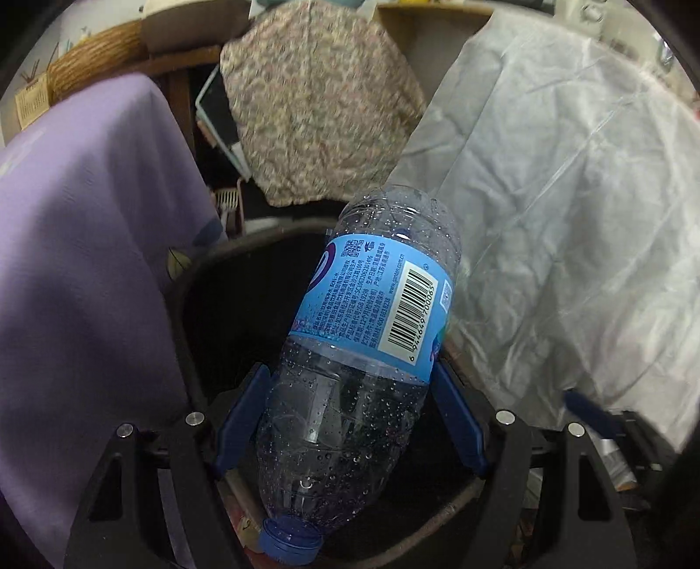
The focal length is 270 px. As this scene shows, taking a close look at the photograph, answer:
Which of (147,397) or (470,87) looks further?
(470,87)

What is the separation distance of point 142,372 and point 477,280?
479 millimetres

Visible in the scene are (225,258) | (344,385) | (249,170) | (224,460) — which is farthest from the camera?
(249,170)

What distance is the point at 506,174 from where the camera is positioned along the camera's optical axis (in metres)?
0.334

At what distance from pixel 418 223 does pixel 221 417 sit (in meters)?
0.110

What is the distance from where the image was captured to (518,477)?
0.146 ft

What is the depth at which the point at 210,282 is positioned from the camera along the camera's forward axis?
0.230m

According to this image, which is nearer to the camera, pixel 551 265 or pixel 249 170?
pixel 551 265

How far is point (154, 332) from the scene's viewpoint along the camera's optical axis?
0.116 meters

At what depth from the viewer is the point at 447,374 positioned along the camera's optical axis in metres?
0.100

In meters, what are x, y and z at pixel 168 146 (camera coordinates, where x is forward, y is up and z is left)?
(0.141, 0.109, 0.134)

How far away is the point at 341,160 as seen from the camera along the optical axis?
61.6cm

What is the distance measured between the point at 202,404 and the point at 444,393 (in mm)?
157

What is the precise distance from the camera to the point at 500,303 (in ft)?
1.313

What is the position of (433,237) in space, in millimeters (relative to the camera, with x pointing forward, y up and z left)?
(115, 26, -37)

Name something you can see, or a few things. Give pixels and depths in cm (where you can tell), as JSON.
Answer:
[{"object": "clear plastic bottle", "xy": [363, 350]}, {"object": "purple cloth", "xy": [79, 263]}, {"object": "crinkled white sheet", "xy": [569, 219], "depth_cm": 26.0}, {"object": "dark trash bin", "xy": [228, 307], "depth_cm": 26.7}]

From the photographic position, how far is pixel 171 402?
13.3 centimetres

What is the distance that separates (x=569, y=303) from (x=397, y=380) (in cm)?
32.1
